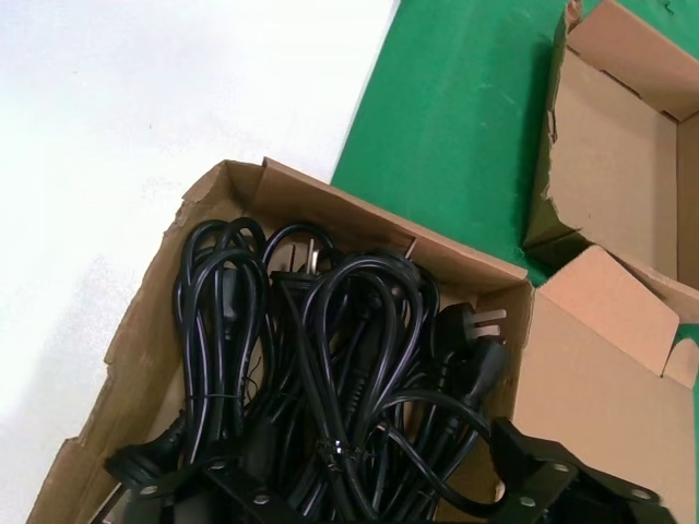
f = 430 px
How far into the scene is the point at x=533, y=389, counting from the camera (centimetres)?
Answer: 25.9 centimetres
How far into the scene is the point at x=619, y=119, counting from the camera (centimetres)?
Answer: 43.5 centimetres
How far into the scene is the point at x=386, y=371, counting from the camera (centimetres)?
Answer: 21.5 centimetres
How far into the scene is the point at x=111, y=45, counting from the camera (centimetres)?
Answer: 27.5 centimetres
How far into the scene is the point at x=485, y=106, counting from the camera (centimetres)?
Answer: 37.2 centimetres
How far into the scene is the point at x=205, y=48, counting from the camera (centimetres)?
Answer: 29.8 centimetres
